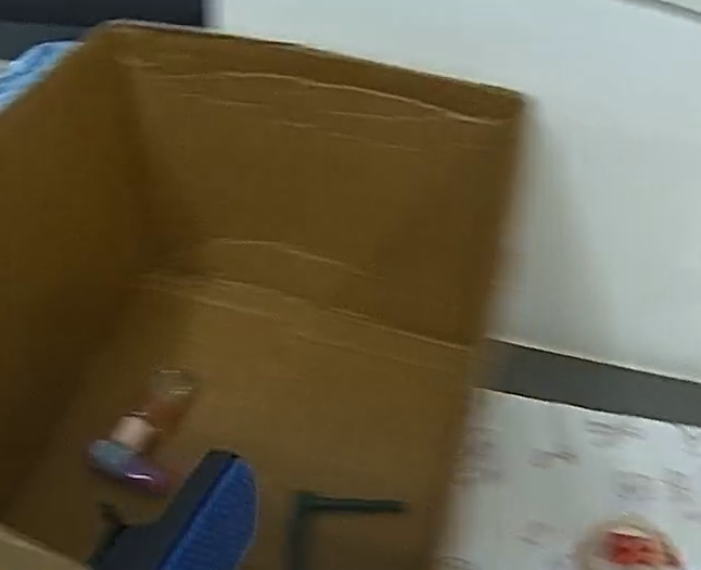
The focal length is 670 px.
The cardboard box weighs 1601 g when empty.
**does the spot near x=297, y=541 exceed 20 centimetres in distance from the camera
Write 1 for yes and 0 for no.**
1

**Please report the distance between the lens and the brown cardboard box near x=318, y=165. I need it in centimetres. Leave out the unit.**
42.1

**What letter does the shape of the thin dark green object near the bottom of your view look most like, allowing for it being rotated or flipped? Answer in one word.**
L

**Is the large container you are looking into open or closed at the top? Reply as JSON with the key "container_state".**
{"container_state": "open"}

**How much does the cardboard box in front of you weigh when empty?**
The cardboard box weighs 1601 g when empty.

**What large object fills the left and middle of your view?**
a brown cardboard box

**How far is point x=211, y=420 from me, looking through this camera (centimetres)? Leave out the unit.**
43.8

